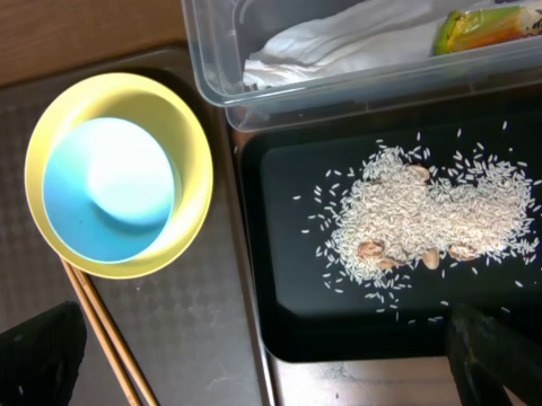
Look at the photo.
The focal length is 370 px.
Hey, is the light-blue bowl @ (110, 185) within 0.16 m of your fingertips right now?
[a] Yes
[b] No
b

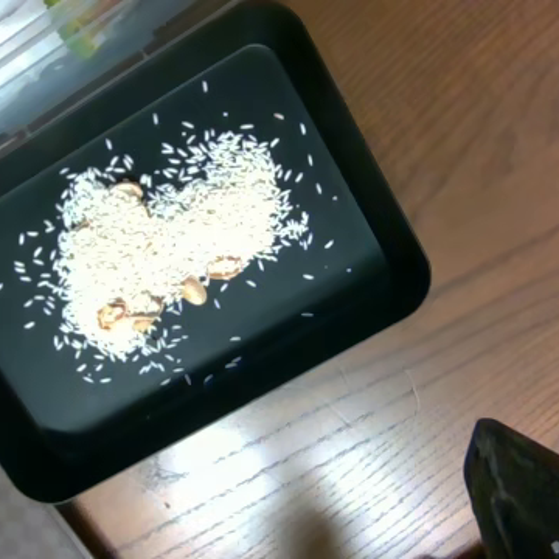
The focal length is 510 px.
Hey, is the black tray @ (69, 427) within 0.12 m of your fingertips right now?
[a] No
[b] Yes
a

